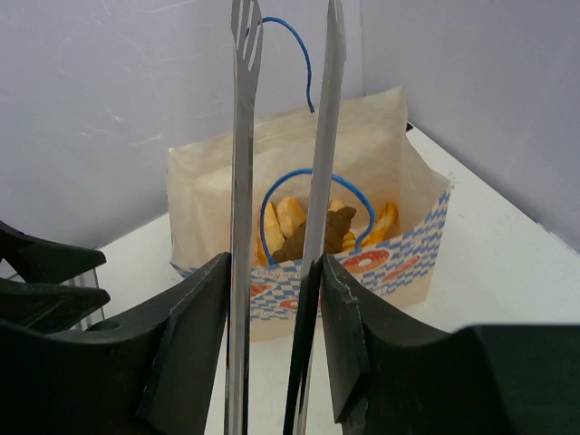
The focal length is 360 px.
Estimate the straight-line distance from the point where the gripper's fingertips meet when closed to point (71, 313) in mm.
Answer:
253

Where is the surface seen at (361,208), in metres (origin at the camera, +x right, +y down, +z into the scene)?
(0.111, -0.022, 0.556)

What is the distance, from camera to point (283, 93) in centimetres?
72.2

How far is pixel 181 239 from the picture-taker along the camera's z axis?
350 mm

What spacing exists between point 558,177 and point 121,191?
29.02 inches

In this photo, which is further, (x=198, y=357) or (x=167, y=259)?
(x=167, y=259)

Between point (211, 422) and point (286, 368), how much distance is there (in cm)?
12.6

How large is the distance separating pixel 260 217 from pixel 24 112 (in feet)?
1.286

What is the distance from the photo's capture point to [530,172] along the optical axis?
54.0 cm

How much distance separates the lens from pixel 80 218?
686 mm

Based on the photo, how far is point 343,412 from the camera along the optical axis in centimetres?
8.5

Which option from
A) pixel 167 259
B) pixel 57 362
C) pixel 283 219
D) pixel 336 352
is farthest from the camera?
pixel 167 259

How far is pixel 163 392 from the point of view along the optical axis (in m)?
0.070

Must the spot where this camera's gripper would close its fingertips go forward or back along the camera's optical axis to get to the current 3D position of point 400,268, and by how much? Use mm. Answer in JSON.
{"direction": "forward", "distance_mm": 226}

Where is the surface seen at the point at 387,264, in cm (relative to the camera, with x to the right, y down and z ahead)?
(9.5, 4.1, 34.8)

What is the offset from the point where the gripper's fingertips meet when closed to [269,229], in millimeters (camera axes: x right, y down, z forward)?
(-21, -7, 322)

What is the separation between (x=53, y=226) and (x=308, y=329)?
70.1 cm

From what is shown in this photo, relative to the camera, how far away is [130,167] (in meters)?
0.665

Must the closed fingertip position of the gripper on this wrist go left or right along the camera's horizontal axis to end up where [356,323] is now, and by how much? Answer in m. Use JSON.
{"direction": "right", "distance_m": 0.021}

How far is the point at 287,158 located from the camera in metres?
0.457

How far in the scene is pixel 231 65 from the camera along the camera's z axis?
627mm

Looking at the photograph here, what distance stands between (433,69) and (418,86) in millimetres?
59

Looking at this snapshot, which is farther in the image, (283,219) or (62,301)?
(283,219)

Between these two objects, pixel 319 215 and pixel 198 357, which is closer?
pixel 198 357

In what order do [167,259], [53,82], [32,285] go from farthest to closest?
1. [167,259]
2. [53,82]
3. [32,285]

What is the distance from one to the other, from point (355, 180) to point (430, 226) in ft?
0.610

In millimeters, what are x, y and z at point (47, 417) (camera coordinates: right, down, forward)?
(-29, 24, 43)
